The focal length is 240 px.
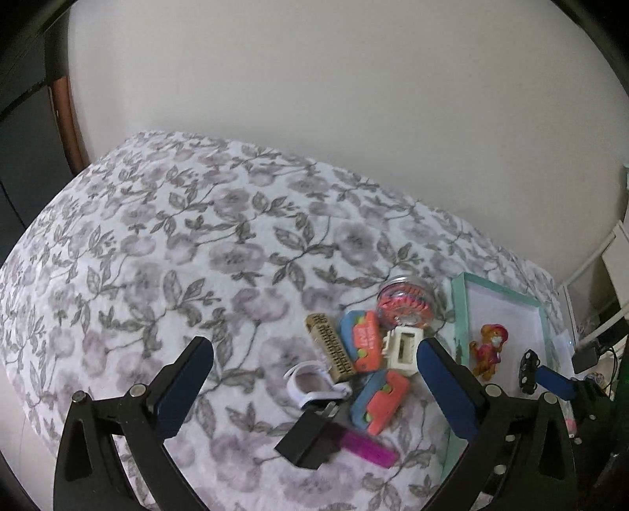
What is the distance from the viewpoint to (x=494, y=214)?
40.9cm

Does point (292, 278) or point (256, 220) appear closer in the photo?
point (292, 278)

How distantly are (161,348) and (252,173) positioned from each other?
33.6cm

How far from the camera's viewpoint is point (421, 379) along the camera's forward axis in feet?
0.807

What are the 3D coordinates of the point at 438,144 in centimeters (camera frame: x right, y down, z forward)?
(23.8, -23.8, 36.9)

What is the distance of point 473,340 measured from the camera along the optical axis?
28.1 centimetres

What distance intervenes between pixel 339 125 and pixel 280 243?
0.279 metres

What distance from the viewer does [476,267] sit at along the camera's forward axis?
366 millimetres

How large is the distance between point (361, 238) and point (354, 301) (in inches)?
4.20

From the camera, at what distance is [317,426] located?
0.563 ft

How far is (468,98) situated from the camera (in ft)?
0.927

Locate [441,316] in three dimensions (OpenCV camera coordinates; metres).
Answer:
(0.178, 0.064, 0.299)

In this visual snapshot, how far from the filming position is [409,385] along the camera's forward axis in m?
0.241

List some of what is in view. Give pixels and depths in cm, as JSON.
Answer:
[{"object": "magenta stick", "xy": [367, 448], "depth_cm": 19.2}, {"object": "black box", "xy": [310, 438], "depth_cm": 16.2}, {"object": "white clip", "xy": [310, 383], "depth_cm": 23.1}, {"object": "brown comb", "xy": [330, 348], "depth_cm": 23.1}, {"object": "floral bedspread", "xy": [177, 244], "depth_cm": 30.4}]

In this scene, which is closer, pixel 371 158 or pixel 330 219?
pixel 330 219

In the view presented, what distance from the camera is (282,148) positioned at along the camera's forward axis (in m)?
0.482

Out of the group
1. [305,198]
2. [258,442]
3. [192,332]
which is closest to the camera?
[258,442]

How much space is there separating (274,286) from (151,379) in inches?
7.29
